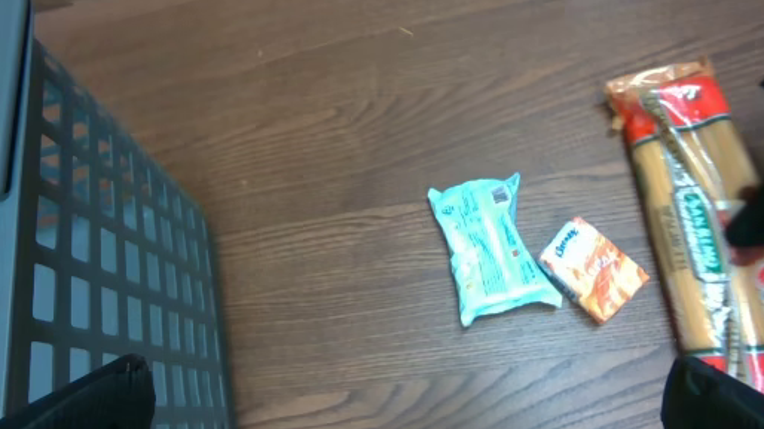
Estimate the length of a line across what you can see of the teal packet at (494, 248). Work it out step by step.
True size ≈ 11.8 cm
Edge pixels: (477, 180), (510, 308)
Size in pixels = √((510 − 477)² + (308 − 180)²) = 132 px
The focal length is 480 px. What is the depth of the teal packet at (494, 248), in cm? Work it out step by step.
Distance = focal length × true size / size in pixels = 480 × 11.8 / 132 = 42.9 cm
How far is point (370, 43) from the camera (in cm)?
53.8
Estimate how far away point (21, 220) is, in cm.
19.6
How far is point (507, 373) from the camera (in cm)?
39.2
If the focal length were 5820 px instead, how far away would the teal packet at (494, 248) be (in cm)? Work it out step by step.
Distance = focal length × true size / size in pixels = 5820 × 11.8 / 132 = 520.3 cm
